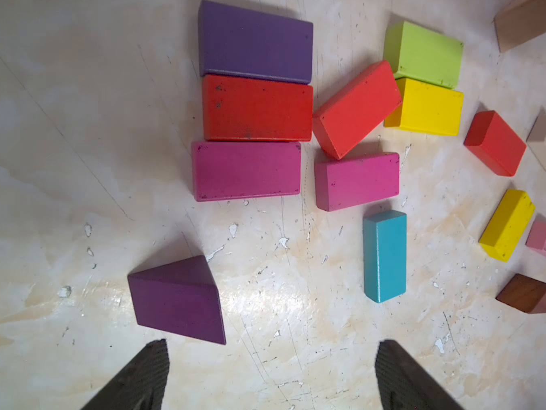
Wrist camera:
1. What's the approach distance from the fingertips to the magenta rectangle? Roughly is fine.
roughly 3 inches
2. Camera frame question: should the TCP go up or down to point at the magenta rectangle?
up
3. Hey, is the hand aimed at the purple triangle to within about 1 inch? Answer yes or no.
no
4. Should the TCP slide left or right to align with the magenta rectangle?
left
